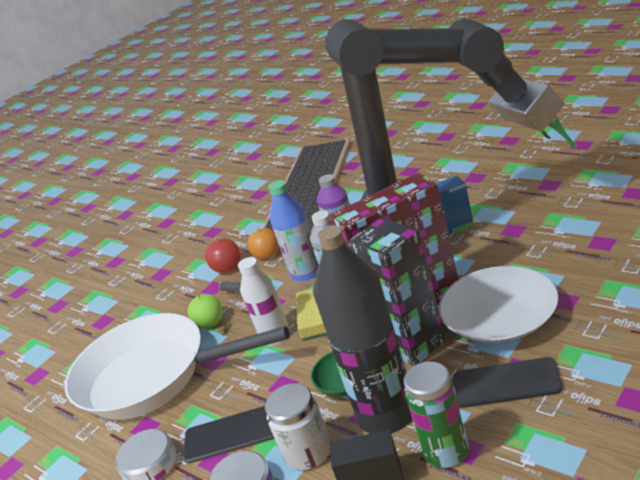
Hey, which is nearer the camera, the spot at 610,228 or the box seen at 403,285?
the box seen at 403,285
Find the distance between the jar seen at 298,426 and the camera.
approx. 99 cm
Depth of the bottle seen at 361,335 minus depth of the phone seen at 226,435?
approx. -16 cm
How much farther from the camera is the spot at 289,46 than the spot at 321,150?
approx. 86 cm
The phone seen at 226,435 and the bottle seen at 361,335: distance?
approx. 30 cm
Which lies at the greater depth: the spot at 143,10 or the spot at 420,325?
the spot at 143,10
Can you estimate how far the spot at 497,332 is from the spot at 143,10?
approx. 301 cm
